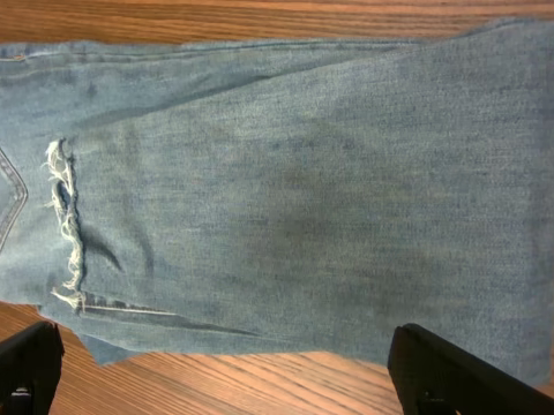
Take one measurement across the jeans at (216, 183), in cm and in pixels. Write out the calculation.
Physical size: about 22.6 cm
Endpoints: (212, 352), (221, 43)
Apparent size = sqrt((221 - 212)^2 + (352 - 43)^2) = 309 px
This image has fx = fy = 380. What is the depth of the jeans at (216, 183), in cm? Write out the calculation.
Depth = focal length * physical size / apparent size = 380 * 22.6 / 309 = 27.8 cm
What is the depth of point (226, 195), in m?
0.267
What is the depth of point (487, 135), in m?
0.205
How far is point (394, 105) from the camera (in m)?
0.220
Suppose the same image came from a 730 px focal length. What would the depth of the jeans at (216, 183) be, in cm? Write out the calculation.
Depth = focal length * physical size / apparent size = 730 * 22.6 / 309 = 53.4 cm
